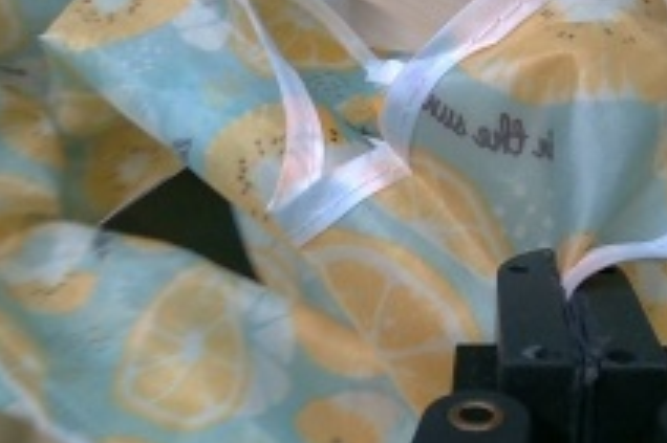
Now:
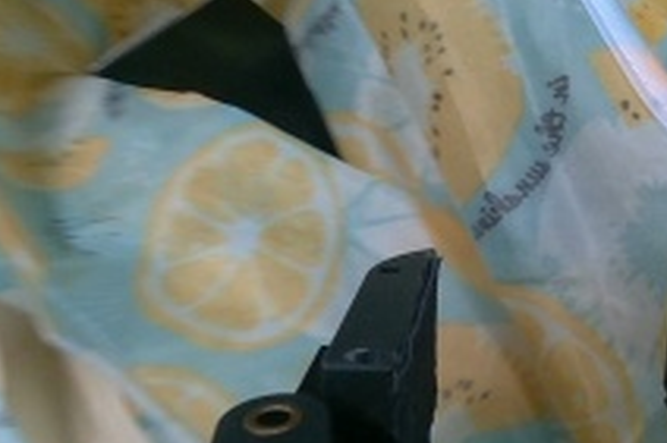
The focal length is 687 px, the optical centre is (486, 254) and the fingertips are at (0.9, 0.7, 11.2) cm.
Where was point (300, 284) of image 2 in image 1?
[230, 378]
